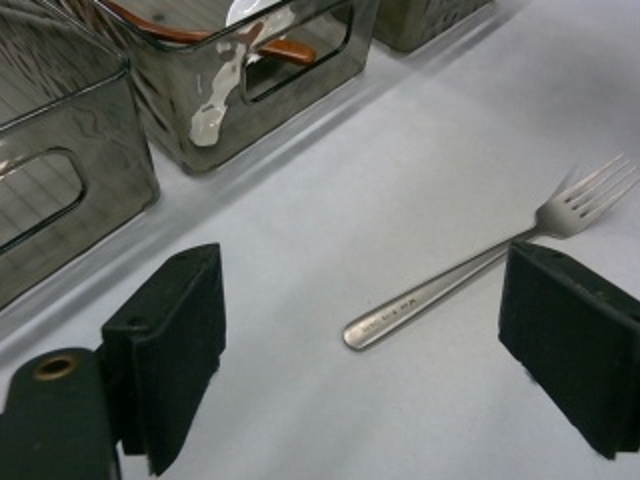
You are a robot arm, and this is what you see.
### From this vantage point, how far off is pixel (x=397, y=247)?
22.2 centimetres

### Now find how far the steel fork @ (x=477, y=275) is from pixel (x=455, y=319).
2.9 centimetres

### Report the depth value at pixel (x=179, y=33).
27.0 centimetres

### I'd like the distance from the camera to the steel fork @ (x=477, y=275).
21.9 centimetres

